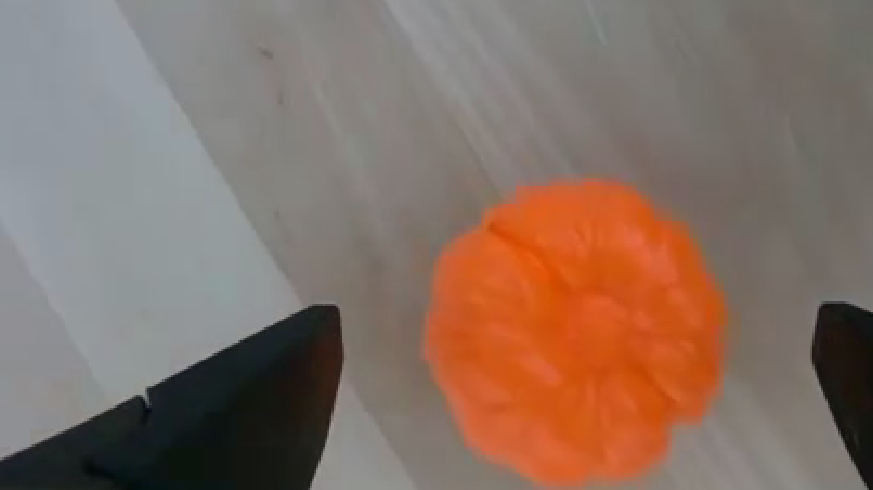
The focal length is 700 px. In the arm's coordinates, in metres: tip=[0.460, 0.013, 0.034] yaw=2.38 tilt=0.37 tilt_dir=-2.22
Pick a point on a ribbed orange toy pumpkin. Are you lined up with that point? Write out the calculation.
Ribbed orange toy pumpkin: at (575, 311)
Spot straight below the gripper: (586, 341)
Offset right in the picture ≈ -0.002 m
Offset up in the picture ≈ 0.005 m
Picture right, in the arm's axes = (cos(yaw), sin(yaw)) = (cos(2.38), sin(2.38)) = (-0.724, 0.690)
Picture up, in the arm's axes = (-sin(yaw), cos(yaw)) = (-0.690, -0.724)
Move = offset right × picture right + offset up × picture up = -0.002 × (-0.724, 0.690) + 0.005 × (-0.690, -0.724) = (-0.002, -0.005) m
New position = tip + move = (0.460, 0.013) + (-0.002, -0.005) = (0.458, 0.008) m
Distance to move = √((-0.002)² + (-0.005)²) = 0.005 m
Lined up (within 0.02 m)? 0.005 < 0.02, so yes
